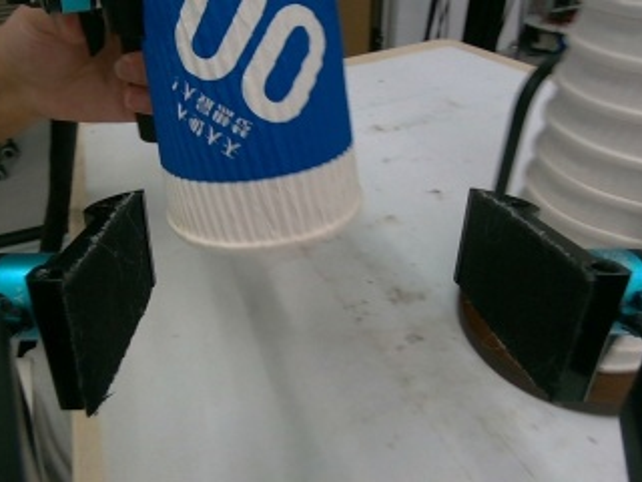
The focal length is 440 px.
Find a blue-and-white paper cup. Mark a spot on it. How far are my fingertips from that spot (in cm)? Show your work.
Where the fingertips would meet: at (304, 273), depth ≈ 11.2 cm
Blue-and-white paper cup: at (245, 69), depth ≈ 11.6 cm
Forward = object depth - fingertip depth = 11.6 - 11.2 = 0.4 cm
Right of the fingertips ≈ -1.5 cm
Down from the fingertips ≈ -5.4 cm
Straight-line distance = √(forward² + right² + down²) = √(0.4² + (-1.5)² + (-5.4)²) = 5.6 cm
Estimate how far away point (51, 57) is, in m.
0.235
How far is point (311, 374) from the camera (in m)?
0.218
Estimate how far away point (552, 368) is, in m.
0.078
